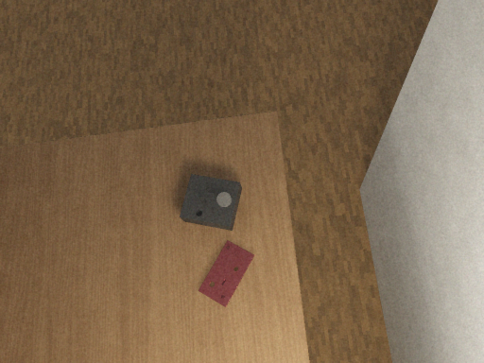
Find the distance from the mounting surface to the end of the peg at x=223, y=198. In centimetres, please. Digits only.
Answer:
1.0
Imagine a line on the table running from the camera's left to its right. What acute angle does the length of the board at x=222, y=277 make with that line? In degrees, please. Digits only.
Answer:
60
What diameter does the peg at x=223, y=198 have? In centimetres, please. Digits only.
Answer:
3.5
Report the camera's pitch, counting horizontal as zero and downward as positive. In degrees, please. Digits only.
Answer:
69
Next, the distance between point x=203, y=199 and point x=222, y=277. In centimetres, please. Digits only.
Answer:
18.6
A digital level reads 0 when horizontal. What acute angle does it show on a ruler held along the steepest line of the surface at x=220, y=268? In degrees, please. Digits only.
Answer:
0
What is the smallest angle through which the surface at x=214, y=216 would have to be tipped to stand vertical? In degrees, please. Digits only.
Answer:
90
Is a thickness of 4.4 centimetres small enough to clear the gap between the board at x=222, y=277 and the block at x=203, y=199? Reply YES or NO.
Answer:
NO
